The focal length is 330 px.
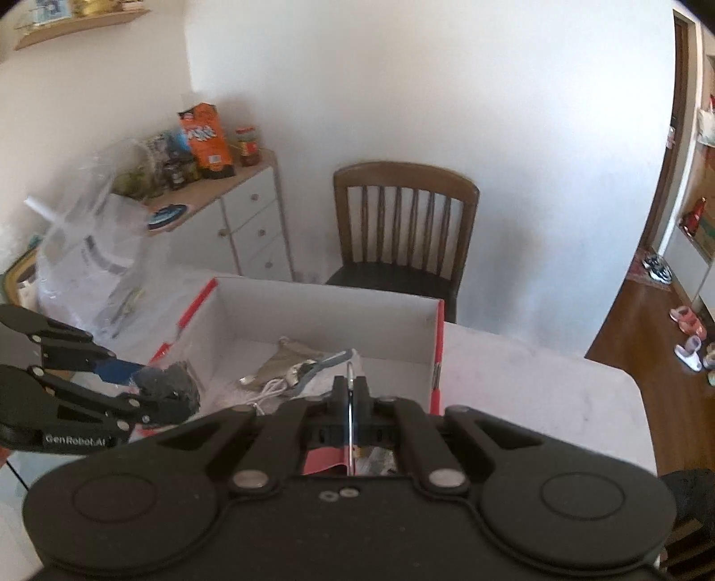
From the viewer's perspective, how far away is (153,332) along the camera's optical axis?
0.481 m

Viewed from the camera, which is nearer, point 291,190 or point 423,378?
point 423,378

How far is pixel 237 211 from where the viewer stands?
974 mm

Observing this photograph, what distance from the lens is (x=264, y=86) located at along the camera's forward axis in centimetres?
92.4

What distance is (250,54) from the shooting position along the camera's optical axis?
85.3 cm

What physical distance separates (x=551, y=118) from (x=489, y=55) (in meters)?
0.244

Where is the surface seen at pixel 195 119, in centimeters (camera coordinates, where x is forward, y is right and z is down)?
(85.1, -48.5, -58.5)

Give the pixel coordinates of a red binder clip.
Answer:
(324, 461)

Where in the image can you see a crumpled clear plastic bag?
(90, 268)

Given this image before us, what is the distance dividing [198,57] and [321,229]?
0.855 m

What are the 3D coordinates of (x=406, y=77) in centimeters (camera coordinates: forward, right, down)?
(77.8, 16.2, -64.7)

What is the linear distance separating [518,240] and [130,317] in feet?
3.536

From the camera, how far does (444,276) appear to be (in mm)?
1106

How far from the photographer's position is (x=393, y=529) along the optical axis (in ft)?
0.145

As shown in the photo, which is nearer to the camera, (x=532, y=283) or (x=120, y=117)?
(x=120, y=117)

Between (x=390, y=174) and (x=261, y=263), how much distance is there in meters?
0.551

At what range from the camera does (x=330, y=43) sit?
2.529 feet

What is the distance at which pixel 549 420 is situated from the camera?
0.335m

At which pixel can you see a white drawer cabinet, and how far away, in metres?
[250, 224], 1.055 metres

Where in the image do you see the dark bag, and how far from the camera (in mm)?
[172, 385], 203 mm

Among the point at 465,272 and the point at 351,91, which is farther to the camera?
the point at 465,272
